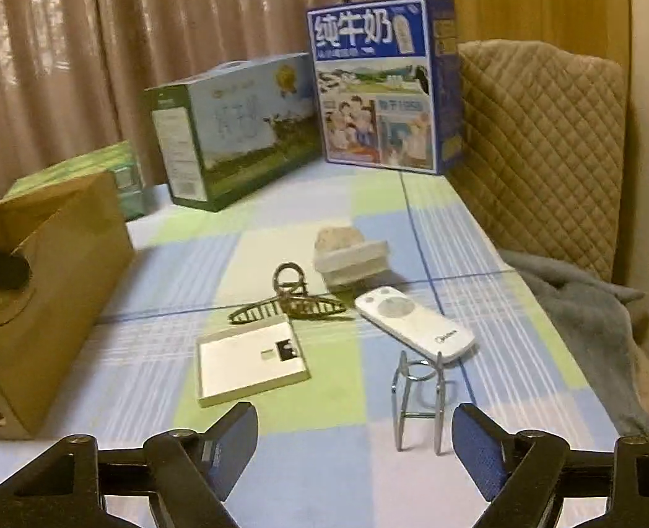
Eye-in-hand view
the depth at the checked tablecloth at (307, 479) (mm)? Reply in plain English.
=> The checked tablecloth at (307, 479) sits 267mm from the camera.
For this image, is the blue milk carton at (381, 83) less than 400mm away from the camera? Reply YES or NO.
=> NO
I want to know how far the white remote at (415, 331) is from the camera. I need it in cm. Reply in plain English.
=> The white remote at (415, 331) appears at a camera distance of 36.1cm.
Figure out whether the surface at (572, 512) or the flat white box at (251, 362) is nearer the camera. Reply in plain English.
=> Depth-wise, of the flat white box at (251, 362) and the surface at (572, 512), the nearer is the surface at (572, 512).
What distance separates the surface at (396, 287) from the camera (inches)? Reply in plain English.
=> The distance between the lens and the surface at (396, 287) is 17.6in.
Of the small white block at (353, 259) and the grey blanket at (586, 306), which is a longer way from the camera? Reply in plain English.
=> Of the small white block at (353, 259) and the grey blanket at (586, 306), the one with the larger depth is the grey blanket.
